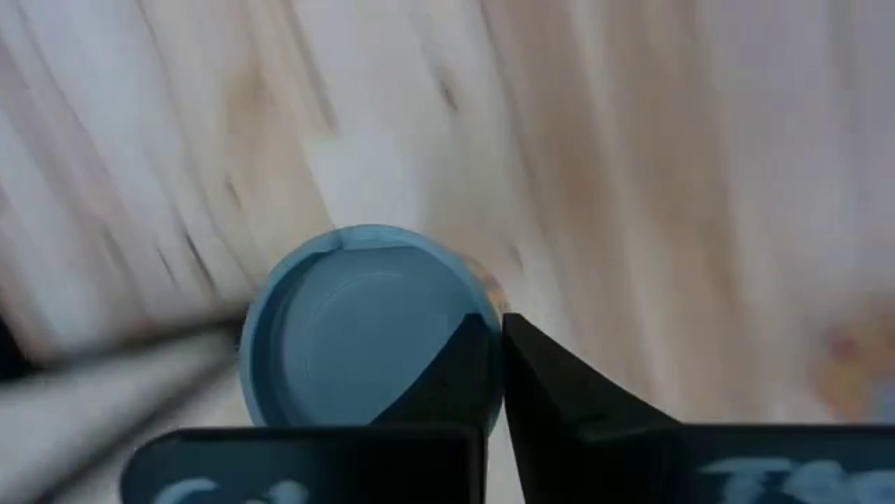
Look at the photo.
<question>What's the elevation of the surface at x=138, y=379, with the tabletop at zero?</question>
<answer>46 millimetres</answer>
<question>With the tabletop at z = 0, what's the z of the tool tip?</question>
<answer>107 millimetres</answer>
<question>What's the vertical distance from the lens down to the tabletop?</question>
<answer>208 millimetres</answer>
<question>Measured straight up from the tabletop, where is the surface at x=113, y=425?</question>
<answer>46 millimetres</answer>
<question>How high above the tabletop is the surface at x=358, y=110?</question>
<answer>0 millimetres</answer>
